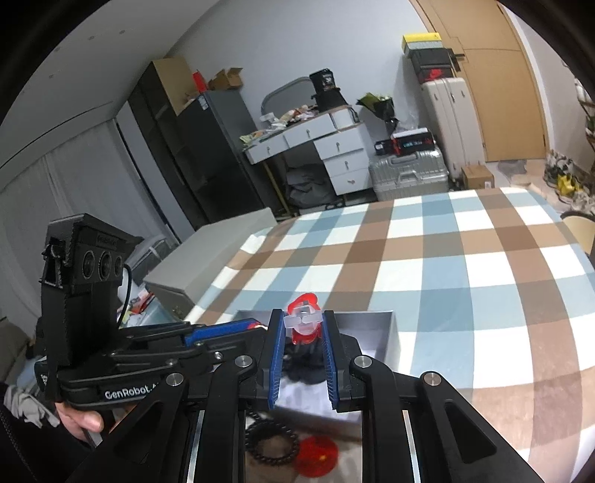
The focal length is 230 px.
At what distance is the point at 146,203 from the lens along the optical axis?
109.68 inches

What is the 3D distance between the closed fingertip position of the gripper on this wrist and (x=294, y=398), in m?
0.128

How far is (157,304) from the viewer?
0.800 metres

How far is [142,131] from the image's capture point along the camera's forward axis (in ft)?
6.766

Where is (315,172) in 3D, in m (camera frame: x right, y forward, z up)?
(0.097, 1.917, 0.748)

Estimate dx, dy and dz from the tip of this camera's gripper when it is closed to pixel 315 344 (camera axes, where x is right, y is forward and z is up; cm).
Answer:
(0.9, 6.8, -4.2)

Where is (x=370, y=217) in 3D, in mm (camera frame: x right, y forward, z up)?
(139, 464, 84)

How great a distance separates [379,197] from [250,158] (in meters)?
1.176

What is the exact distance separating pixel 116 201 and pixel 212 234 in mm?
3060

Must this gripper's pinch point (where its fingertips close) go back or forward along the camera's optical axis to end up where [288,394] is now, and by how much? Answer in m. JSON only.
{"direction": "forward", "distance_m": 0.077}

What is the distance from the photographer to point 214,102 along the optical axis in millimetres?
1574

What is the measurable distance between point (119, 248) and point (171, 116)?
2566mm

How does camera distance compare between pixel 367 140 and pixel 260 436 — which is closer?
pixel 260 436

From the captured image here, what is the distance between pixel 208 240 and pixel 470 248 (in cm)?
67.7

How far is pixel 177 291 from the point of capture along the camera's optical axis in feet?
1.575

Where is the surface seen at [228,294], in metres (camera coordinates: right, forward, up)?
(-0.151, 0.439, -0.074)

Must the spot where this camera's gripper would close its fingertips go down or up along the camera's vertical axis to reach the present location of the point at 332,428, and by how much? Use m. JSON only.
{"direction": "down", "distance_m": 0.095}

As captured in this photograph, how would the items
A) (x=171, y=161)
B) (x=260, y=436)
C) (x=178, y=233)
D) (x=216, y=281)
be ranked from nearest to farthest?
1. (x=260, y=436)
2. (x=216, y=281)
3. (x=171, y=161)
4. (x=178, y=233)

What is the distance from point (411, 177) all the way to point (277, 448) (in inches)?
53.95

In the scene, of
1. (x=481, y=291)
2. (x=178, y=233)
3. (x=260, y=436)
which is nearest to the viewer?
(x=260, y=436)

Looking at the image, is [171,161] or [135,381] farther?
[171,161]

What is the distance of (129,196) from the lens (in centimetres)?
260.1

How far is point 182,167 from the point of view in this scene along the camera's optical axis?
2210 millimetres

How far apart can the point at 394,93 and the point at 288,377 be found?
6.655 feet

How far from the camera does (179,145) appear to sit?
201.9 cm

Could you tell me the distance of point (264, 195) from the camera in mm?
2062

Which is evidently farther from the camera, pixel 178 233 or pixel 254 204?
pixel 178 233
